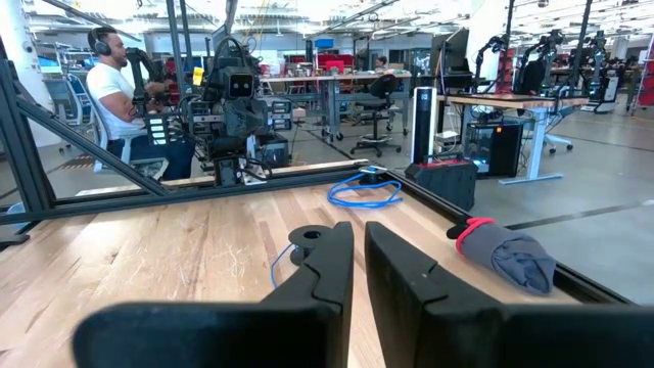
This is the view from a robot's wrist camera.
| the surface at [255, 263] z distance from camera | 455 mm |
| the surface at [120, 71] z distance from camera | 2194 mm |
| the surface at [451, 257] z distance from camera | 447 mm |
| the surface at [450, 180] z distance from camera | 2433 mm |
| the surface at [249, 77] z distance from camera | 566 mm |
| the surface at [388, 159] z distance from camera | 4025 mm |
